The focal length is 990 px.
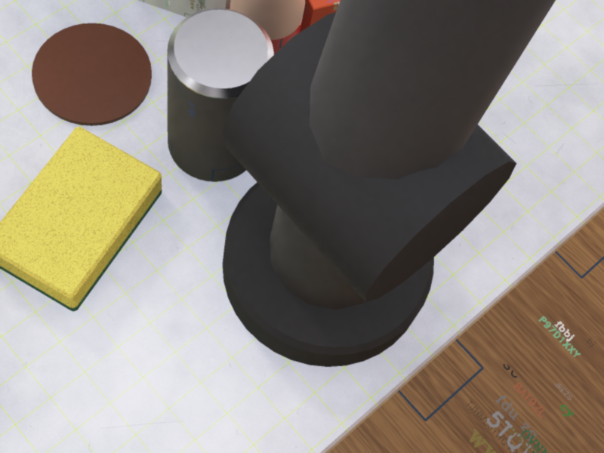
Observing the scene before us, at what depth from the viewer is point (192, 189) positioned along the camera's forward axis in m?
0.708

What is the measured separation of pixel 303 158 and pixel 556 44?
0.378 metres

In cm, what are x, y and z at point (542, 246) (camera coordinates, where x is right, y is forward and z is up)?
(17.5, 72.3, -1.5)

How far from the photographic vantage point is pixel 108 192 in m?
0.667

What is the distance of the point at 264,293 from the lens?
2.115 feet

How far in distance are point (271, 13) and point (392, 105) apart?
252 millimetres

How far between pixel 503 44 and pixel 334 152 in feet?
0.374

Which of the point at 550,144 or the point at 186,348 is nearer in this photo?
the point at 186,348

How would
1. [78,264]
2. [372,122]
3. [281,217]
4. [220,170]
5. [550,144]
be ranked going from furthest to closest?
[550,144] > [220,170] > [78,264] > [281,217] > [372,122]

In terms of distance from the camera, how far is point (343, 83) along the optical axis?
44.9 cm

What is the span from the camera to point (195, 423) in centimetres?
64.0

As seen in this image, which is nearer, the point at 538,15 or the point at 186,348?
the point at 538,15

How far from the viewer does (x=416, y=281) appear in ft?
2.169

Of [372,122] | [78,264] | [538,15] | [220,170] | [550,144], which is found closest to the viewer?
[538,15]

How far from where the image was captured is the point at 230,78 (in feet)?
1.989

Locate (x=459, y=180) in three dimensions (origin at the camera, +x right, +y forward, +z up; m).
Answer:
(0.076, 0.482, 0.022)

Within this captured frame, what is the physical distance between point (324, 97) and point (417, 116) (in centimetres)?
5.4

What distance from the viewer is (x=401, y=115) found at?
0.439 meters

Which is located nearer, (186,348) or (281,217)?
(281,217)

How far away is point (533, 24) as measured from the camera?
1.312ft

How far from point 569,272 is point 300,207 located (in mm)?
1038

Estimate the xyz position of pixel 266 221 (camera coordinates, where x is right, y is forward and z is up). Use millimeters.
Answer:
(-23, 666, 3)

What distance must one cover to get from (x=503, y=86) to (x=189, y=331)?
0.314m
